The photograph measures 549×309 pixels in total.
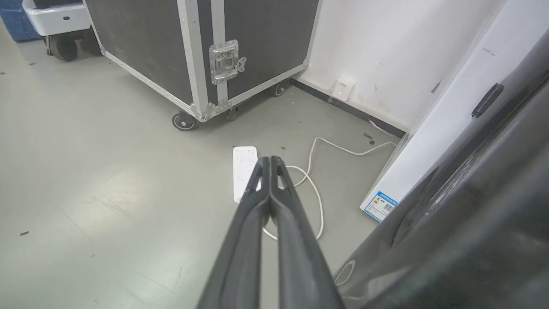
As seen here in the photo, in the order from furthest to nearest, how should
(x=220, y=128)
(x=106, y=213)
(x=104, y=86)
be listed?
1. (x=104, y=86)
2. (x=220, y=128)
3. (x=106, y=213)

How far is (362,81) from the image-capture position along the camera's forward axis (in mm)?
1044

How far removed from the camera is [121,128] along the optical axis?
0.922 m

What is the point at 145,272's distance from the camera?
0.529m

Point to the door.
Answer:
(472,223)

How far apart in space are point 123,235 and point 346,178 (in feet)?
2.493

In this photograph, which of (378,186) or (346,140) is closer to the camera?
(378,186)

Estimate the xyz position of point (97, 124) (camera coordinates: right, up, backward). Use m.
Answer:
(-0.795, 0.117, -0.931)

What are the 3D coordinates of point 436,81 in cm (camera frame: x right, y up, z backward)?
(67.3, 28.2, -83.7)

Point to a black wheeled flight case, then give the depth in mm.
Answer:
(171, 43), 635 mm

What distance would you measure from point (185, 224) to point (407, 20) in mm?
1102

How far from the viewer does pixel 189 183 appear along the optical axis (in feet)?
2.425

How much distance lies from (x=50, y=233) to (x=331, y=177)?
2.985ft

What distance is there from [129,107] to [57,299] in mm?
833

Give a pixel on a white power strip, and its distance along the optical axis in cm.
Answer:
(243,171), 76.2 cm

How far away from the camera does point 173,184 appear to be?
72.8 centimetres

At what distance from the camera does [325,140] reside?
973 mm

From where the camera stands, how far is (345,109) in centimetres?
118.1

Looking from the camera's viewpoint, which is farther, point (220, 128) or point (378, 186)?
point (220, 128)

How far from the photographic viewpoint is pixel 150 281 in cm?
51.6
